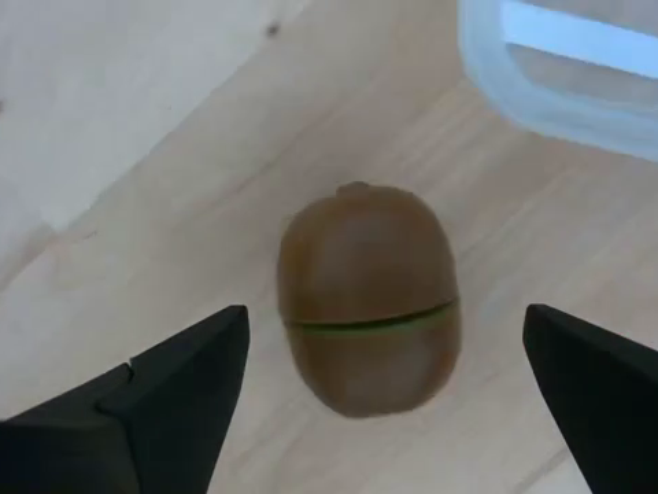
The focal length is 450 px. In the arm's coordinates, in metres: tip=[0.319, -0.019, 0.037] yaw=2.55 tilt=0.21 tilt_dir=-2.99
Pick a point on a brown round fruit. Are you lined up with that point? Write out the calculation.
Brown round fruit: pixel (369, 319)
Where the gripper would land: (390, 326)
Error right in the image ~ -0.005 m
Error up in the image ~ 0.002 m
Image right, in the arm's axes = (cos(yaw), sin(yaw)) = (cos(2.55), sin(2.55)) = (-0.830, 0.558)
Image up, in the arm's axes = (-sin(yaw), cos(yaw)) = (-0.558, -0.830)
Move = error right * image right + error up * image up = -0.005 * (-0.830, 0.558) + 0.002 * (-0.558, -0.830) = (0.003, -0.004) m
Goal = tip + move = (0.319, -0.019) + (0.003, -0.004) = (0.322, -0.023) m
Distance to move = sqrt(0.003**2 + (-0.004)**2) = 0.005 m
Lined up (within 0.02 m)? 0.005 < 0.02, so yes
